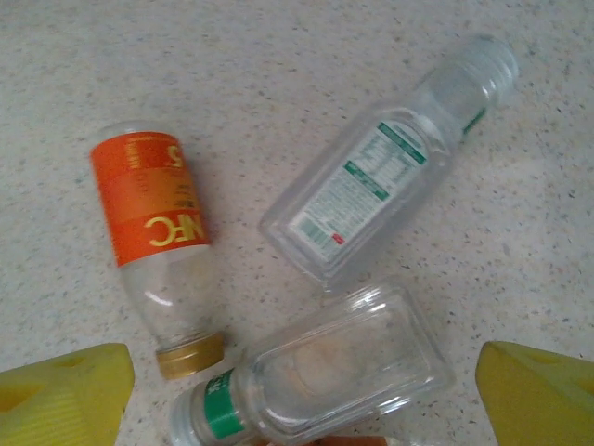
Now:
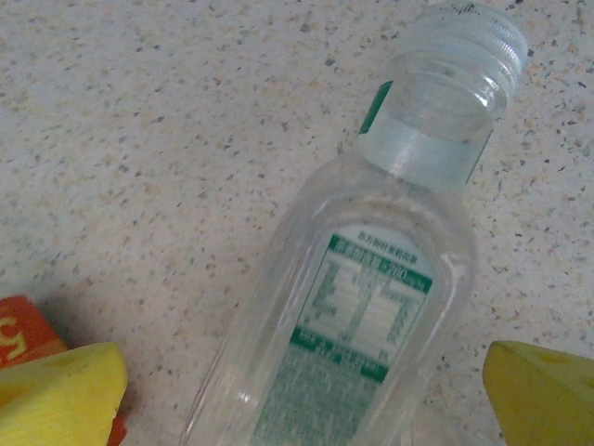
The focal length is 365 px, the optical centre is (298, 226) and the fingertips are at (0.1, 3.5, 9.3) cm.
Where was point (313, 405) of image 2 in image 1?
[345, 201]
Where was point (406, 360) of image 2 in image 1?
[400, 194]
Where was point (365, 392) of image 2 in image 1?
[374, 203]
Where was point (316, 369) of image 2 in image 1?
[352, 184]
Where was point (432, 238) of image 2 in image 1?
[432, 139]
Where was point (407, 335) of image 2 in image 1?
[404, 181]
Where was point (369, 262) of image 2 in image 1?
[396, 140]
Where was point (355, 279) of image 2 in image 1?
[386, 146]
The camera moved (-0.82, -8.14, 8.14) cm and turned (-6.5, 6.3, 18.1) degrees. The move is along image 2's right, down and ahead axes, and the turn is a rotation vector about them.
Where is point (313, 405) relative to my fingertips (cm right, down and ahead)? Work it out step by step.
In image 1: (345, 201)
Lens distortion: small
With the camera's turn undone = (345, 201) rotated by (6.5, -6.3, -18.1) degrees = (289, 153)
Parallax in y = 153 - 405 = -252 px
Pixels from centre = 153 - 226 = -73 px
Depth = (focal length × move down - pixels from centre × move ahead) / parallax = (365 × (-8.14) - (-73) × 8.14) / (-252) = (-2971.1 - (-594.22)) / (-252) = -2376.88 / (-252) = 9.4 cm
Right of the camera = (x - centre x) × depth / focal length = (313 - 298) × 9.4 / 365 = 0.4 cm
Down from the camera = (y - centre y) × depth / focal length = (405 - 226) × 9.4 / 365 = 4.6 cm
From the fingertips = (right, down, depth) - fingertips = (0.4, 4.6, 9.4) - (0.1, 3.5, 9.3) = (0.3, 1.1, 0.1) cm
Between the fingers? maybe
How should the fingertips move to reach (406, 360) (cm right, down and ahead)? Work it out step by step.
In image 1: (400, 194)
Lens distortion: small
With the camera's turn undone = (400, 194) rotated by (6.5, -6.3, -18.1) degrees = (339, 129)
Parallax in y = 129 - 360 = -231 px
Pixels from centre = 129 - 226 = -97 px
Depth = (focal length × move down - pixels from centre × move ahead) / parallax = (365 × (-8.14) - (-97) × 8.14) / (-231) = (-2971.1 - (-789.58)) / (-231) = -2181.52 / (-231) = 9.4 cm
Right of the camera = (x - centre x) × depth / focal length = (406 - 298) × 9.4 / 365 = 2.8 cm
Down from the camera = (y - centre y) × depth / focal length = (360 - 226) × 9.4 / 365 = 3.5 cm
From the fingertips = (right, down, depth) - fingertips = (2.8, 3.5, 9.4) - (0.1, 3.5, 9.3) = (2.7, 0.0, 0.1) cm
Between the fingers? maybe
